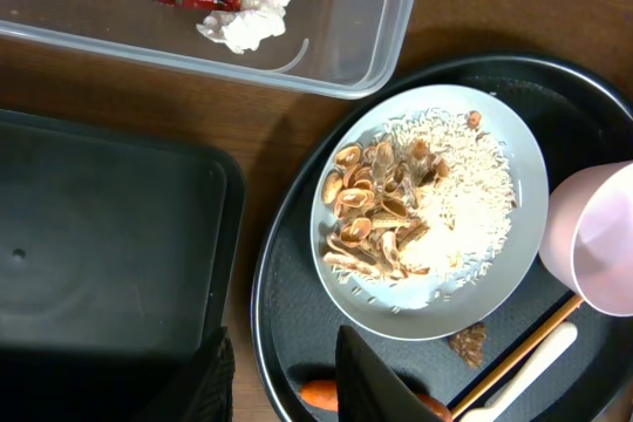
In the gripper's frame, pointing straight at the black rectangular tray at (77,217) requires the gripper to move down.
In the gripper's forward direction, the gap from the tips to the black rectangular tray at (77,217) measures 0.15 metres.
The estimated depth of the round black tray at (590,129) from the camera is 0.30 metres.
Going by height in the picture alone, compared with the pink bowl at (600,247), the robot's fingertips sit lower.
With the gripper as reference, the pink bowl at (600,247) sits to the right.
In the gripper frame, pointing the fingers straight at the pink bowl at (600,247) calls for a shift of 0.26 metres to the right and 0.09 metres down.
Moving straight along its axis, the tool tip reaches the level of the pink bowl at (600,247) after 0.20 metres.
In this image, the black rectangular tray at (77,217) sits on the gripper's left.
